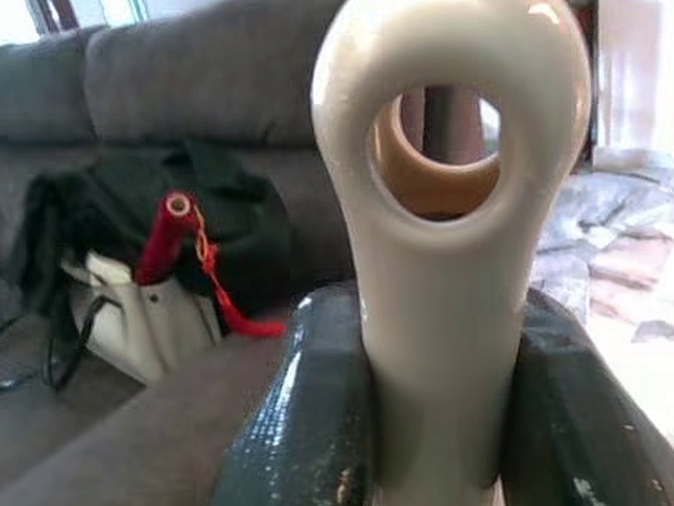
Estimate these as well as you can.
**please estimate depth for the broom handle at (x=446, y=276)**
63 mm

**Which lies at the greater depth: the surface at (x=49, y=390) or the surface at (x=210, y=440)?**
the surface at (x=49, y=390)

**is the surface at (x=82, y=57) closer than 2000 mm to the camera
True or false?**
true

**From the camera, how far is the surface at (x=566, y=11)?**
71 mm

